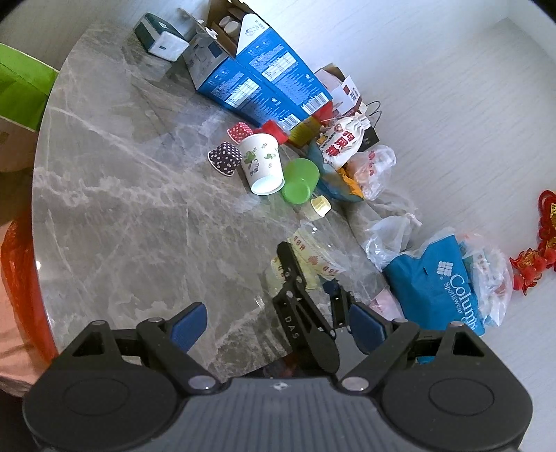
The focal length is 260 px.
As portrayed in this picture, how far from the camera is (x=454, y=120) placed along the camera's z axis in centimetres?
84.9

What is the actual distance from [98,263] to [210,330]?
0.351 feet

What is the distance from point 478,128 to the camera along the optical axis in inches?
30.80

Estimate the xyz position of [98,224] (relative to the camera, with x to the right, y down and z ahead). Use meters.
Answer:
(-0.143, -0.018, 0.172)

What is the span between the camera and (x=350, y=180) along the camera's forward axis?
0.700 meters

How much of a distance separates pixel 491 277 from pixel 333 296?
702 millimetres

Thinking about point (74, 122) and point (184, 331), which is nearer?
point (184, 331)

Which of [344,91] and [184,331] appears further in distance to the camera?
[344,91]

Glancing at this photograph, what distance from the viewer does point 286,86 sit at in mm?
546

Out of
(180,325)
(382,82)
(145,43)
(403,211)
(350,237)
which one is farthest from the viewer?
(382,82)

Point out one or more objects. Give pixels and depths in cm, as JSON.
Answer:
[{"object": "white floral paper cup", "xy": [262, 162], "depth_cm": 38.0}, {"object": "green cup", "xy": [300, 181], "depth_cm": 46.8}]

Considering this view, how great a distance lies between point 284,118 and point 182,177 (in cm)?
46.8

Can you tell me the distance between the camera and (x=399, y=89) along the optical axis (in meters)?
0.991

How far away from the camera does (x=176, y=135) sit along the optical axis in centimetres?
32.2

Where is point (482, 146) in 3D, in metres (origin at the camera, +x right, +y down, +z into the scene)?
(0.866, -0.423, 0.780)

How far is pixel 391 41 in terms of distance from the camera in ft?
2.437

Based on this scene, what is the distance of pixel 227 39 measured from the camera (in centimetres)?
42.1

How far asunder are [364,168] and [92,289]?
739 mm
